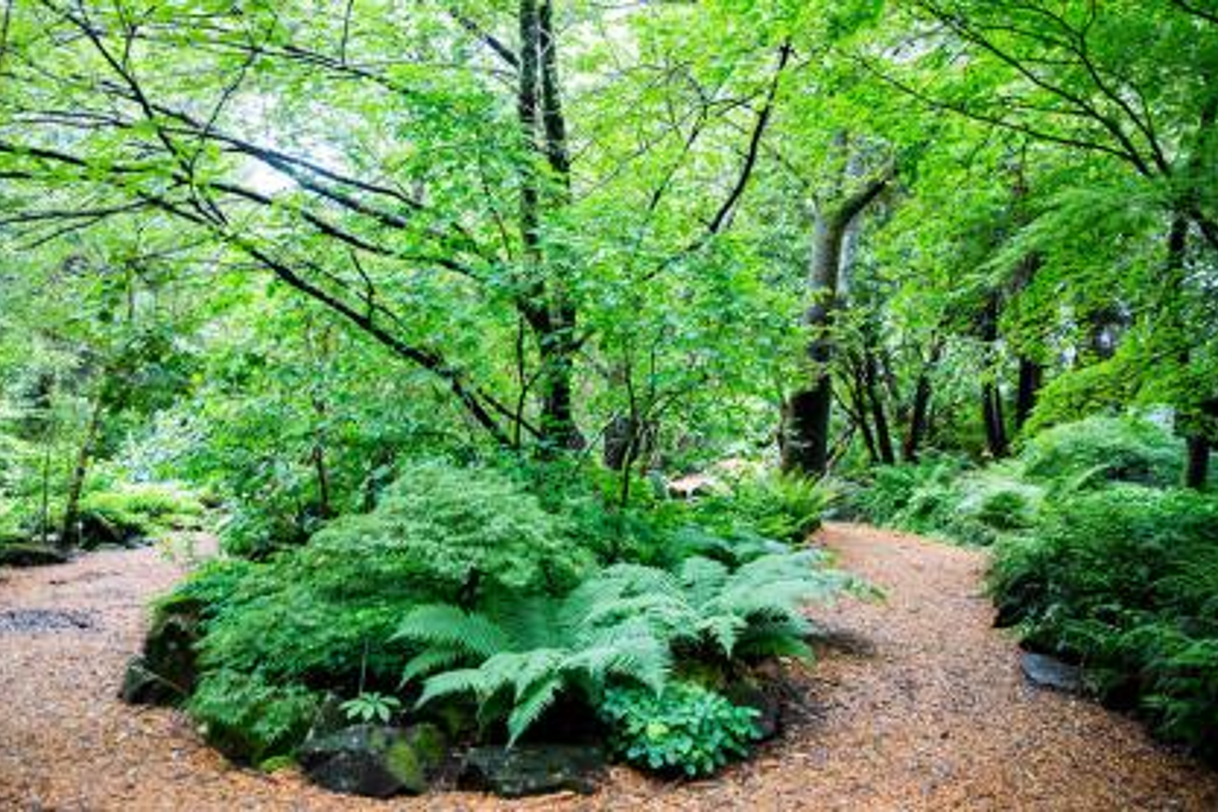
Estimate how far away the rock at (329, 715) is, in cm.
454.7
